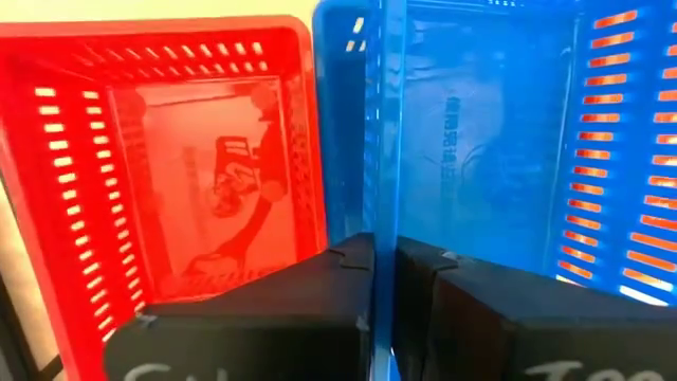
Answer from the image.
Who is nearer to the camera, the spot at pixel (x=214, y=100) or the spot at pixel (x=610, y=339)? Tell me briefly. The spot at pixel (x=610, y=339) is closer.
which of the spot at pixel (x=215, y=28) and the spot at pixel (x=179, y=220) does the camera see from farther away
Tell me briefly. I'd go with the spot at pixel (x=179, y=220).
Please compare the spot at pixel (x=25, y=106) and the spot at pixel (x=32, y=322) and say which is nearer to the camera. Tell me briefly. the spot at pixel (x=25, y=106)
